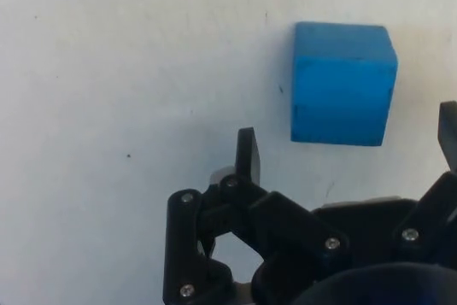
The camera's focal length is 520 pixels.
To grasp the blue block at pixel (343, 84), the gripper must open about 5.1 cm.
